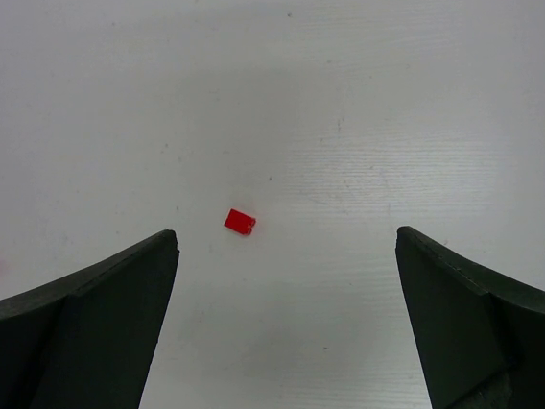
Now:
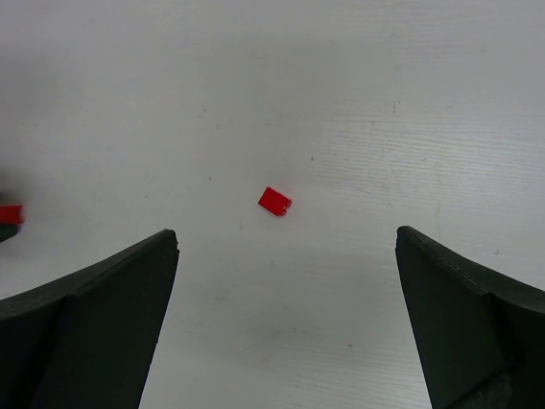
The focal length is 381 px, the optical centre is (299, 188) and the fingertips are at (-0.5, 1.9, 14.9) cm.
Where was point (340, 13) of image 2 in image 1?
[281, 47]
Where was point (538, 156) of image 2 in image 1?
[469, 154]
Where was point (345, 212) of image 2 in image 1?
[306, 224]
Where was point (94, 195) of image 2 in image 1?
[66, 238]
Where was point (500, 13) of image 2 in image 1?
[419, 35]
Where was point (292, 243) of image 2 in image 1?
[260, 259]
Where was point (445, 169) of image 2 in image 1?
[390, 174]
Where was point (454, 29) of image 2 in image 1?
[382, 51]
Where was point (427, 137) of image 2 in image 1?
[371, 148]
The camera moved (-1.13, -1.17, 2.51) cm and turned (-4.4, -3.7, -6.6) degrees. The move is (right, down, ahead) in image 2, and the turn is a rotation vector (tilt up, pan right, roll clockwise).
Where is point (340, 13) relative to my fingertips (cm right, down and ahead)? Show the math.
Same point in image 1: (281, 47)
Lens distortion: small
With the camera's turn undone = (281, 47) rotated by (4.4, 3.7, 6.6) degrees = (324, 13)
Shift in x = 324 − 340 = -16 px
Pixels from centre = 324 − 299 = 25 px
Depth = (focal length × move right − pixels from centre × move ahead) / shift = (381 × (-1.13) − 25 × 2.51) / (-16) = (-430.53 − 62.75) / (-16) = -493.28 / (-16) = 30.8 cm
Right of the camera = (x − centre x) × depth / focal length = (340 − 299) × 30.8 / 381 = 3.3 cm
Down from the camera = (y − centre y) × depth / focal length = (13 − 188) × 30.8 / 381 = -14.1 cm
Offset = (right, down, depth) − fingertips = (3.3, -14.1, 30.8) − (-0.5, 1.9, 14.9) = (3.8, -16.0, 15.9) cm
Would closing now pinch that exact spot? no
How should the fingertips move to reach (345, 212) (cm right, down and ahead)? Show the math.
Same point in image 1: (306, 224)
Lens distortion: small
With the camera's turn undone = (306, 224) rotated by (4.4, 3.7, 6.6) degrees = (328, 197)
Shift in x = 328 − 345 = -17 px
Pixels from centre = 328 − 299 = 29 px
Depth = (focal length × move right − pixels from centre × move ahead) / shift = (381 × (-1.13) − 29 × 2.51) / (-17) = (-430.53 − 72.79) / (-17) = -503.32 / (-17) = 29.6 cm
Right of the camera = (x − centre x) × depth / focal length = (345 − 299) × 29.6 / 381 = 3.6 cm
Down from the camera = (y − centre y) × depth / focal length = (212 − 188) × 29.6 / 381 = 1.9 cm
Offset = (right, down, depth) − fingertips = (3.6, 1.9, 29.6) − (-0.5, 1.9, 14.9) = (4.1, 0.0, 14.7) cm
Would closing now pinch that exact spot? no
